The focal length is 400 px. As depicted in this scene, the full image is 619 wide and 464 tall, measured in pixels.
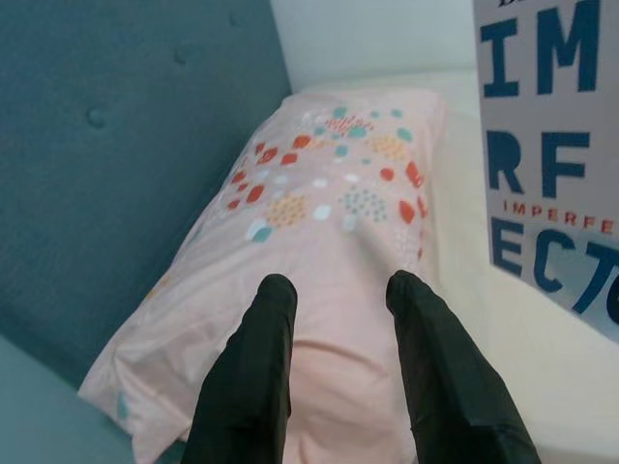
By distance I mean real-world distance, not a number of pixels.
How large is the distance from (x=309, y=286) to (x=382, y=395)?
0.12 metres

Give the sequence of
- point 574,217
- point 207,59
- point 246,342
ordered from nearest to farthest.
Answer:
point 246,342
point 574,217
point 207,59

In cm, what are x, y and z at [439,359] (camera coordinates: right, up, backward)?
(2.3, -2.3, -7.1)

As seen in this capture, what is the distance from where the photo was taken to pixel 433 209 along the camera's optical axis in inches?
24.36

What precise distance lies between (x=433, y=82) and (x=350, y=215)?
59.5cm

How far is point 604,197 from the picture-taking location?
7.46 inches

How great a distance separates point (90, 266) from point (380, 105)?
0.46 meters

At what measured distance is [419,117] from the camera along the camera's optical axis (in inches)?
24.26

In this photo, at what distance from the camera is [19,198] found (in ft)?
1.28

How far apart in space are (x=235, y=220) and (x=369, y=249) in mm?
171

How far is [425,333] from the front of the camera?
3.10 inches

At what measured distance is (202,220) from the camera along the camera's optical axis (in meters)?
0.53

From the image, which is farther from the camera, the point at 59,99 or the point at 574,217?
the point at 59,99

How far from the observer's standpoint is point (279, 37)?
963mm

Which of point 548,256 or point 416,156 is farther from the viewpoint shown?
point 416,156

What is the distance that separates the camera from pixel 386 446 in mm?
337

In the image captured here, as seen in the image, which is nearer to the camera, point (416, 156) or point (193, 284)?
point (193, 284)

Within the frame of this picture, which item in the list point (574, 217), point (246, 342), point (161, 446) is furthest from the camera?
point (161, 446)

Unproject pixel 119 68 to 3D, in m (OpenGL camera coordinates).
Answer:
(-0.245, 0.208, -0.502)

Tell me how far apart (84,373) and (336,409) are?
34.0 centimetres

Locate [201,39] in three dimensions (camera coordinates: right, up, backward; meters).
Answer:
(-0.187, 0.326, -0.669)

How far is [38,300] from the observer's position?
1.361ft

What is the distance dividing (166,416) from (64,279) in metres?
0.19
